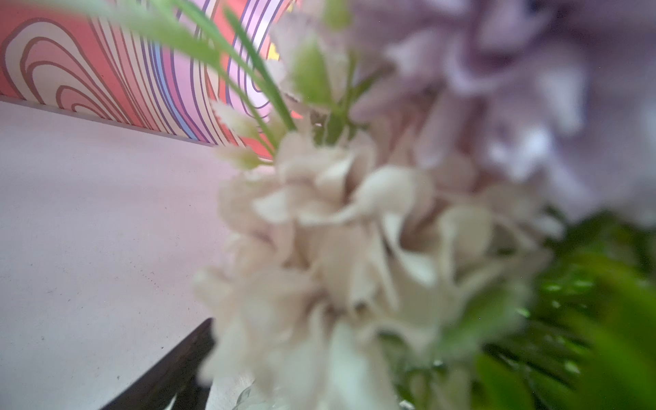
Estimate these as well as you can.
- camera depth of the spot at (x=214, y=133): 52.3 cm
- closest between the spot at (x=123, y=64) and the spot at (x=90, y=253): the spot at (x=90, y=253)
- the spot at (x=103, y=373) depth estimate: 20.6 cm
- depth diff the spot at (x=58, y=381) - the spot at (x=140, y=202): -13.7 cm
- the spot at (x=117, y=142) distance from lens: 36.9 cm
